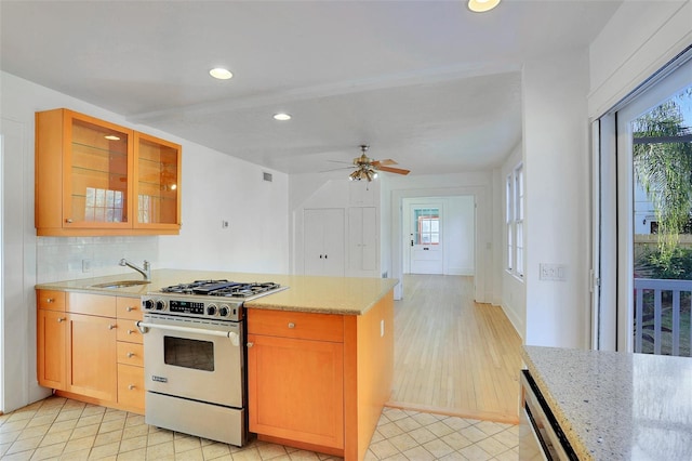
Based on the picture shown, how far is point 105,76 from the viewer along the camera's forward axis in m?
2.36

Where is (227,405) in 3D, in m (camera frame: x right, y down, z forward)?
(-0.70, 1.04, 2.01)

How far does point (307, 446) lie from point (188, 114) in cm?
278

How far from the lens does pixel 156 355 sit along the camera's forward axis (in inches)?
85.1

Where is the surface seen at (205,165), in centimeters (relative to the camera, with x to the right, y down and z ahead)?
(-173, -81, 418)

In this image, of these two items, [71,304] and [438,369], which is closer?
[71,304]

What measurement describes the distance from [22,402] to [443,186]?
584cm

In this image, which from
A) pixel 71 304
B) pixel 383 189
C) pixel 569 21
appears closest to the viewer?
pixel 569 21

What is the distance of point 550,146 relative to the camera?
2074mm

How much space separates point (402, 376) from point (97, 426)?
89.8 inches

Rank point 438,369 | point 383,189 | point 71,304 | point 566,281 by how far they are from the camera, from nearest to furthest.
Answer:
point 566,281, point 71,304, point 438,369, point 383,189

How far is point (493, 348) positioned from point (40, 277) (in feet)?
13.7

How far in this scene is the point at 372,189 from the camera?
6.09 meters

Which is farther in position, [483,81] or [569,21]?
[483,81]

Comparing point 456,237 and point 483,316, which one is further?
point 456,237

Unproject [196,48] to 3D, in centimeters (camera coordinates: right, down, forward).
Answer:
(-89, -108, 200)

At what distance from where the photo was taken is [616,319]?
1.91 metres

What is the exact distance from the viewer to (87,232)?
8.23 feet

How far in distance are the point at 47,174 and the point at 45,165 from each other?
7 cm

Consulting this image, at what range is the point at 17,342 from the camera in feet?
8.04

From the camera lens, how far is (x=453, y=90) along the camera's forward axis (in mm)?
2496

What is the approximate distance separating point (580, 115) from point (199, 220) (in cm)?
378

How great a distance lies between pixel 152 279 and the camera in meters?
2.89
